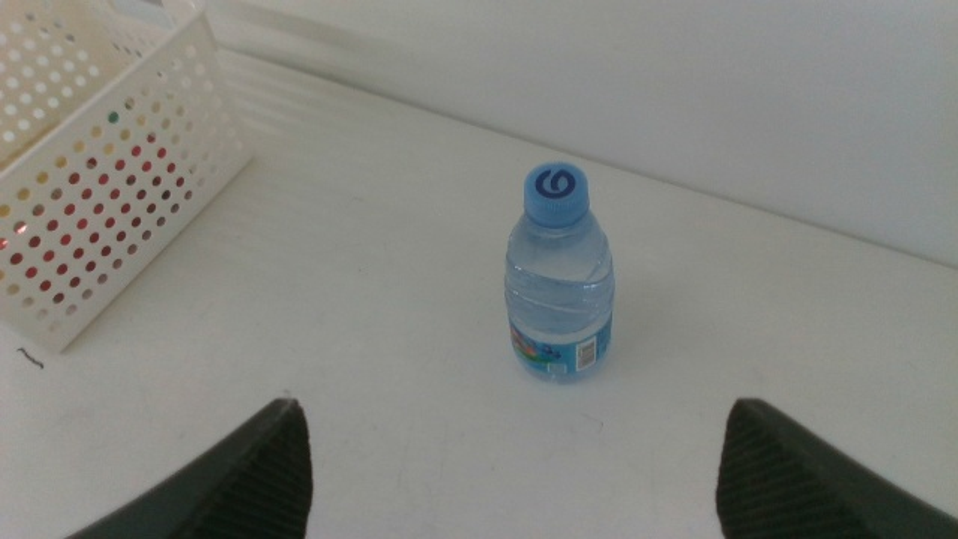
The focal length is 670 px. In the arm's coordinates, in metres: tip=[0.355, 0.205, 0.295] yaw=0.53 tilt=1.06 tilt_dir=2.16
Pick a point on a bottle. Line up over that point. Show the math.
Bottle: at (562, 280)
Going straight down, the gripper lands: below the picture
Gap right in the picture: about 0.020 m
Gap up in the picture: about 0.174 m
Picture right, in the arm's axes = (cos(yaw), sin(yaw)) = (cos(0.53), sin(0.53)) = (0.863, 0.506)
Picture up, in the arm's axes = (-sin(yaw), cos(yaw)) = (-0.506, 0.863)
Move = gap right * picture right + gap up * picture up = 0.020 * (0.863, 0.506) + 0.174 * (-0.506, 0.863) = (-0.071, 0.160) m
New position = tip + move = (0.355, 0.205) + (-0.071, 0.160) = (0.284, 0.365) m
Length of the move = sqrt((-0.071)^2 + 0.160^2) = 0.175 m
Already lined up (within 0.02 m)? 0.175 >= 0.02, so no
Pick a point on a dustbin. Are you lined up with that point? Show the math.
Dustbin: at (104, 165)
Going straight down, the gripper lands: below the picture
Gap right in the picture: about -0.283 m
Gap up in the picture: about 0.301 m
Picture right, in the arm's axes = (cos(yaw), sin(yaw)) = (cos(0.53), sin(0.53)) = (0.863, 0.506)
Picture up, in the arm's axes = (-sin(yaw), cos(yaw)) = (-0.506, 0.863)
Move = gap right * picture right + gap up * picture up = -0.283 * (0.863, 0.506) + 0.301 * (-0.506, 0.863) = (-0.397, 0.117) m
New position = tip + move = (0.355, 0.205) + (-0.397, 0.117) = (-0.042, 0.322) m
Length of the move = sqrt((-0.397)^2 + 0.117^2) = 0.414 m
Lined up (within 0.02 m)? 0.414 >= 0.02, so no
